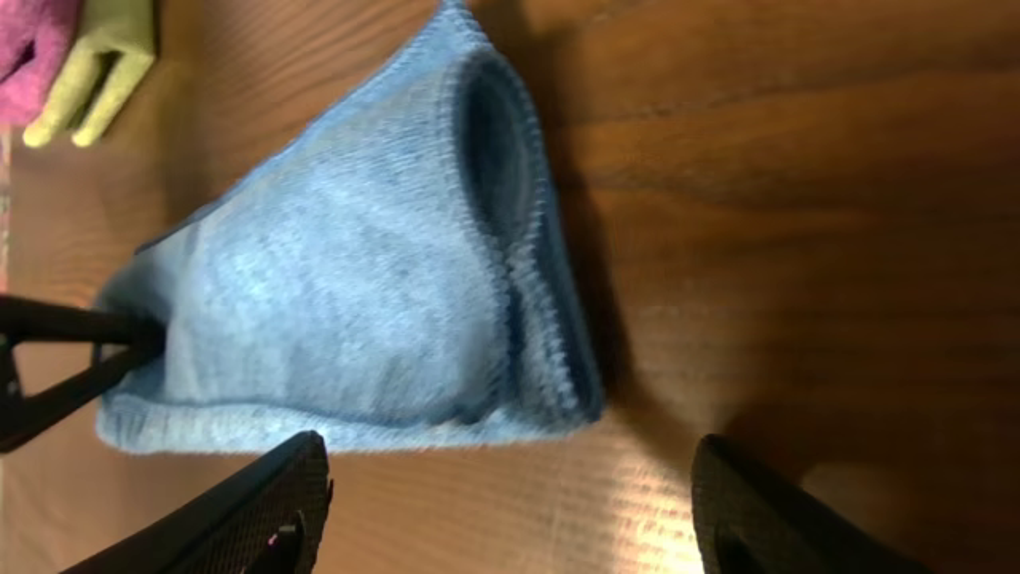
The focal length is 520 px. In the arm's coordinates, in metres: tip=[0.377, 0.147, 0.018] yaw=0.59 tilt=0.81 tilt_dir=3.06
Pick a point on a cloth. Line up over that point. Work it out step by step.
Cloth: pixel (359, 294)
Where the gripper would land: (585, 443)
Gap right in the picture ~ -0.064 m
Gap up in the picture ~ 0.034 m
Picture right, in the arm's axes = (cos(yaw), sin(yaw)) = (cos(0.59), sin(0.59)) = (0.831, 0.556)
Picture up, in the arm's axes = (-sin(yaw), cos(yaw)) = (-0.556, 0.831)
Move = gap right * picture right + gap up * picture up = -0.064 * (0.831, 0.556) + 0.034 * (-0.556, 0.831) = (-0.072, -0.007) m
Target = tip + move = (0.377, 0.147) + (-0.072, -0.007) = (0.305, 0.140) m
Distance to move = sqrt((-0.072)**2 + (-0.007)**2) = 0.072 m
Lined up to begin with (within 0.02 m)? 0.072 >= 0.02, so no
